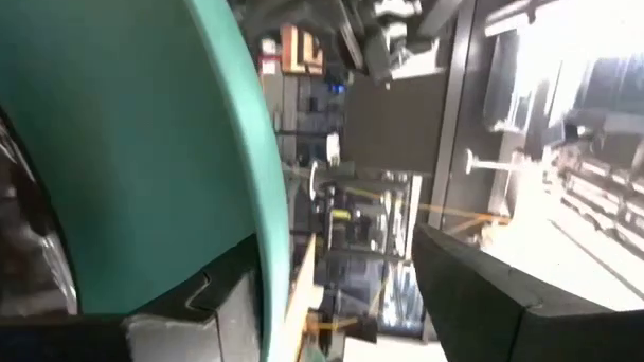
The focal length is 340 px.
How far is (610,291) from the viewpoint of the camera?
95.22 inches

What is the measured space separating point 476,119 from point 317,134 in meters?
1.760

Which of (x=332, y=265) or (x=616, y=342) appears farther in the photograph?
(x=332, y=265)

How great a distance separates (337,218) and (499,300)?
156.59 inches

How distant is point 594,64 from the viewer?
2.217m

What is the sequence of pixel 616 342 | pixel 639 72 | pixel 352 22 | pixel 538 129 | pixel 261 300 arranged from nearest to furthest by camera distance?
1. pixel 616 342
2. pixel 261 300
3. pixel 352 22
4. pixel 639 72
5. pixel 538 129

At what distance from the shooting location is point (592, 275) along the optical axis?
101.97 inches

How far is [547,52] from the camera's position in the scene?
2.966m

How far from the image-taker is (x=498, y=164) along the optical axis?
12.406ft

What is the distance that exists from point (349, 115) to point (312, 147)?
54.9cm

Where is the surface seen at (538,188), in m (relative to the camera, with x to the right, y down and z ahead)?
(2.077, 0.076, 3.296)

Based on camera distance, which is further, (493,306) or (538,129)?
(538,129)

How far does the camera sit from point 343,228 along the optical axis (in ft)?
13.239

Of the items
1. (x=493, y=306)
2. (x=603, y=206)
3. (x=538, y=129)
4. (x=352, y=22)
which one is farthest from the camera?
(x=538, y=129)

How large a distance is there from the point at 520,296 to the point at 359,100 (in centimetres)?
398.8

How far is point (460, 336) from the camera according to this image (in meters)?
0.078

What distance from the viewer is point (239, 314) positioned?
0.074 meters

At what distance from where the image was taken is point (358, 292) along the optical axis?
4139 mm

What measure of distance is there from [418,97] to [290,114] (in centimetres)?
146.5

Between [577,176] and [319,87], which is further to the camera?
[319,87]

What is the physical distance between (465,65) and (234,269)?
162.65 inches

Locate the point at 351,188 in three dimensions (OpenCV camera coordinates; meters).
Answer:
(0.331, 0.090, 3.966)

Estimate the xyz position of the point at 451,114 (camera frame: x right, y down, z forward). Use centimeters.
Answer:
(142.7, -73.0, 379.4)
